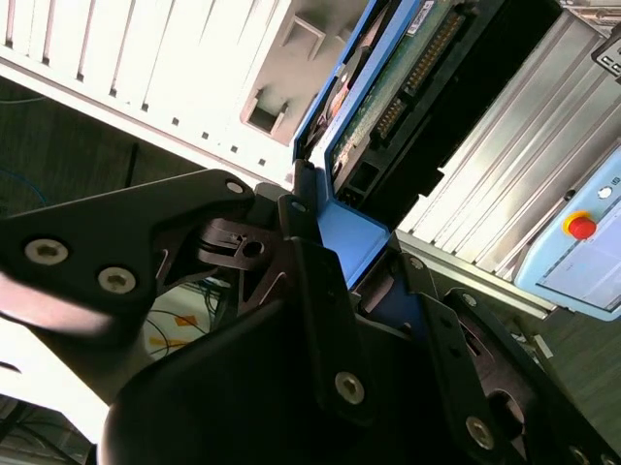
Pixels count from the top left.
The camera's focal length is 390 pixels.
Q1. How do the spot at (34, 23) and the spot at (371, 130) compare, which is closer to the camera?
A1. the spot at (371, 130)

Q2. depth of the spot at (393, 184)
Answer in millimeters.
A2. around 130 mm

Q3. Nearer to camera: the spot at (561, 422), or the spot at (36, 296)?
A3. the spot at (36, 296)

Q4. The spot at (496, 45) and the spot at (36, 296): distance? Answer in millimeters.
A4. around 124 mm

Q5. Need to know the nearer one: the spot at (496, 45) or the spot at (33, 24).
A5. the spot at (496, 45)

Q6. How distant is the spot at (371, 130) from the spot at (393, 184)? Answer in millimeters.
A6. around 20 mm

